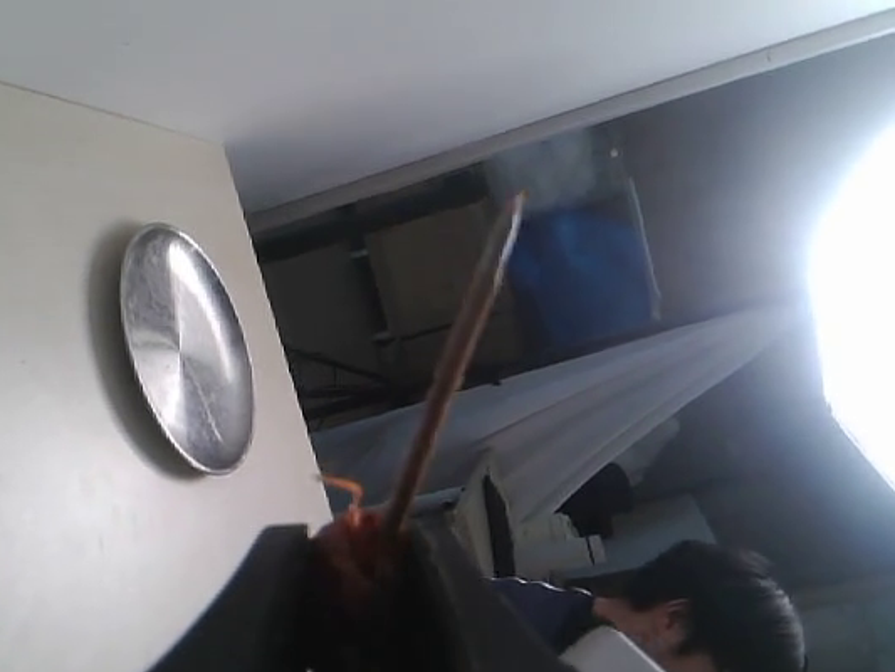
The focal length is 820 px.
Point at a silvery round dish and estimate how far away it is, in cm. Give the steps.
Location: (180, 320)
Opposite edges: (147, 228), (228, 471)
Size in the image = sqrt((228 - 147)^2 + (471 - 228)^2) = 256 px
Real size: about 20.2 cm
Distance = focal length * real size / size in the image = 820 * 20.2 / 256 = 64.7 cm
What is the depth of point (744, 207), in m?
3.37
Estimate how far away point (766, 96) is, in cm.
334.6
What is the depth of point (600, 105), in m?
1.36
